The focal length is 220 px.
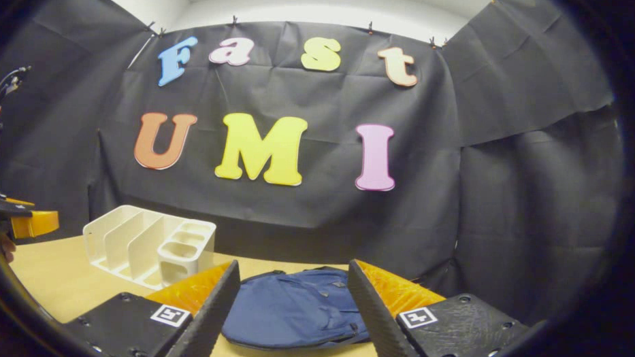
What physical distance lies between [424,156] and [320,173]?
0.49 meters

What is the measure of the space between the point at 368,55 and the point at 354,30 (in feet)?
0.80

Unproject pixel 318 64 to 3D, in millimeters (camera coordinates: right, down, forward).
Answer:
(19, -657, 1002)

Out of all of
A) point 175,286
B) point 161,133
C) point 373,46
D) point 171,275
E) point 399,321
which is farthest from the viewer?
point 373,46

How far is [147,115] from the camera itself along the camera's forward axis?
0.85 m

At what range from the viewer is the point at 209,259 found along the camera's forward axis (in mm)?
532

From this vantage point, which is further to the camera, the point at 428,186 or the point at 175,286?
the point at 428,186

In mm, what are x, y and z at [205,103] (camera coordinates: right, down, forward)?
(-523, -413, 916)

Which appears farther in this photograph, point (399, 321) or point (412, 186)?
point (412, 186)

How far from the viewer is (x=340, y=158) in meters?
0.91

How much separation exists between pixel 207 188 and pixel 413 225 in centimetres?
89.3

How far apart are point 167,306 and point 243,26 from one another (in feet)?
4.91

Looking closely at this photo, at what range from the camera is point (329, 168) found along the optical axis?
0.91 m

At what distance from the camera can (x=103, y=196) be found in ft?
2.35

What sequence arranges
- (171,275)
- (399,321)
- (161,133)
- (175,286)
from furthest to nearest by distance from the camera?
1. (161,133)
2. (171,275)
3. (175,286)
4. (399,321)

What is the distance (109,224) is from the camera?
45.6 centimetres

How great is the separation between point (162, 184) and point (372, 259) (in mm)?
984

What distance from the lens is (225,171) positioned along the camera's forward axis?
873 millimetres

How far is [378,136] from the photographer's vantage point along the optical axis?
927 mm

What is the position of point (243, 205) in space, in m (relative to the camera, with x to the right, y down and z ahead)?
(-0.288, 0.117, 0.847)

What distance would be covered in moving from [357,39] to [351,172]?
88.9 centimetres

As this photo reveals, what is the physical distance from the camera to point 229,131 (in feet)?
2.97
